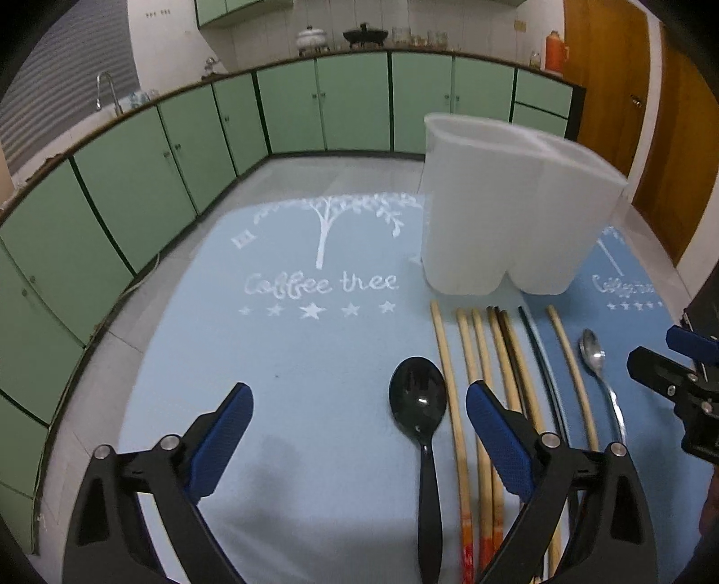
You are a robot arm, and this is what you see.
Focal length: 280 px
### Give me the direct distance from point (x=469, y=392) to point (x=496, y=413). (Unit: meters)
0.024

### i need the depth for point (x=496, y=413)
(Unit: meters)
0.085

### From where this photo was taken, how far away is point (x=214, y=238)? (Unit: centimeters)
28.2

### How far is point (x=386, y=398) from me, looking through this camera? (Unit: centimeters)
16.1

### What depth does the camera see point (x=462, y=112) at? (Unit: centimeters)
125.6

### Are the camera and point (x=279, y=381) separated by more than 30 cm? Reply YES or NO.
NO

